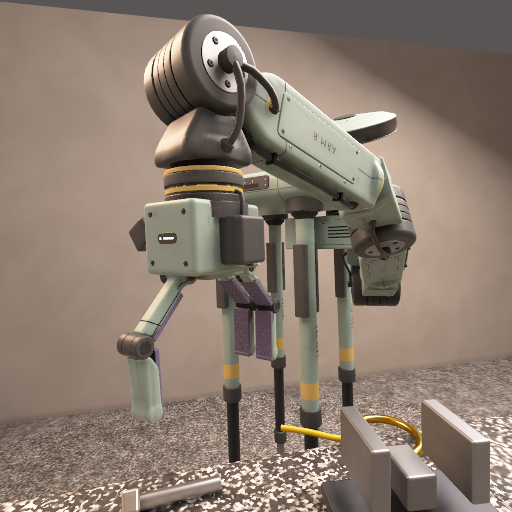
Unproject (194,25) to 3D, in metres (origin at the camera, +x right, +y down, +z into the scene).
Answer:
(-0.041, -0.155, 0.223)

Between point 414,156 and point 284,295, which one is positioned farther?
point 414,156

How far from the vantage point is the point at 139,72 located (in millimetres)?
2061

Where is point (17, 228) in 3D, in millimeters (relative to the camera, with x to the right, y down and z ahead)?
(-1406, -162, 1960)

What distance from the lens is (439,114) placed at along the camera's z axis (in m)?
2.52

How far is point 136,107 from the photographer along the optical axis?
2.07 metres

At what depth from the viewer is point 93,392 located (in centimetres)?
209.3

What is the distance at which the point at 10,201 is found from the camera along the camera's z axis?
1.95 meters

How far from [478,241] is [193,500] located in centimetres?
296.2

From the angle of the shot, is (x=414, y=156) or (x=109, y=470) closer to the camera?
(x=109, y=470)

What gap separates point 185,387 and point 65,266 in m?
1.08

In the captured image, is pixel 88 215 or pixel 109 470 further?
pixel 88 215

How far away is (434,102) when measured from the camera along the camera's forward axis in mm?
2509

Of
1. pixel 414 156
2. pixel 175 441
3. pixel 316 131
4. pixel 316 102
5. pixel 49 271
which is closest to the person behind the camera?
pixel 316 131

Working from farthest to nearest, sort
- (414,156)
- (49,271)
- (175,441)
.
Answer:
(414,156) > (49,271) > (175,441)

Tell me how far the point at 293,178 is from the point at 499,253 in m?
3.05

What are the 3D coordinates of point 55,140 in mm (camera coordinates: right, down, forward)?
(-1194, -688, 1981)

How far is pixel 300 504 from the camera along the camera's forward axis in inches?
13.96

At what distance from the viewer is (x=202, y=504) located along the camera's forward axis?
35.9cm

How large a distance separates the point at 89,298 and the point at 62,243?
37.0 centimetres

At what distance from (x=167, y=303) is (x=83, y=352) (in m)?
2.18

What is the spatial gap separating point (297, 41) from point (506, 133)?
1830 millimetres

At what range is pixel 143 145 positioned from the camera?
2086 millimetres
